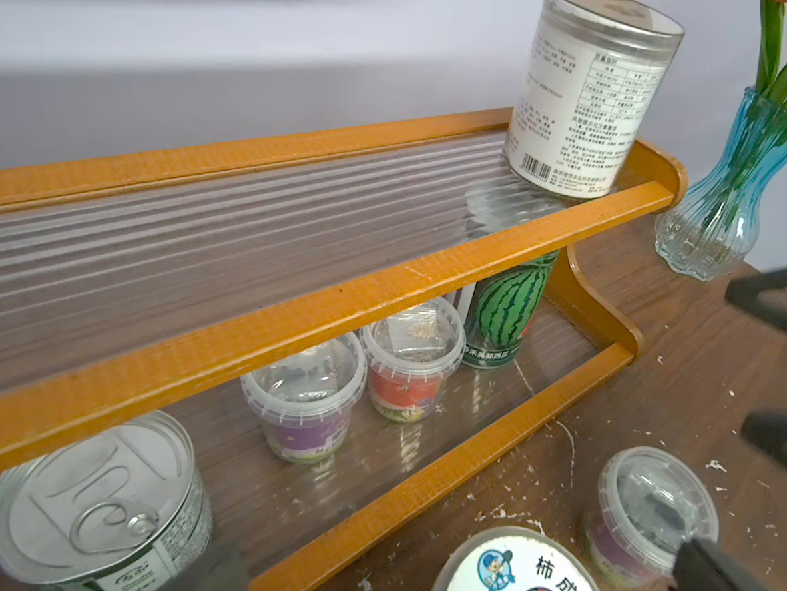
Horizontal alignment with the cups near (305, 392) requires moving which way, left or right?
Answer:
Easy: left.
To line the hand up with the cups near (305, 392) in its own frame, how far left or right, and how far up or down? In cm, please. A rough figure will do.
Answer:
Go 8 centimetres left and 7 centimetres down.
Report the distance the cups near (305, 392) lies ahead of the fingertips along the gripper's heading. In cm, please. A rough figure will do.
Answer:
14 centimetres more.
